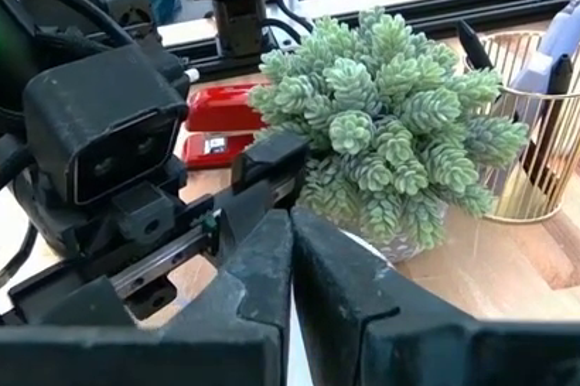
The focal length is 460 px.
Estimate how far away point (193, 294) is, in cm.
29.7
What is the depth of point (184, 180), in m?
0.204
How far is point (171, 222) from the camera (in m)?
0.184
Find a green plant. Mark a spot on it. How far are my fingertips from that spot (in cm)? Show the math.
Where the fingertips would meet: at (290, 238), depth ≈ 10.9 cm
Green plant: at (365, 91), depth ≈ 21.7 cm
Ahead = object depth - fingertip depth = 21.7 - 10.9 = 10.8 cm
Right of the fingertips ≈ 4.6 cm
Down from the fingertips ≈ -5.1 cm
Distance = √(ahead² + right² + down²) = √(10.8² + 4.6² + (-5.1)²) = 12.8 cm
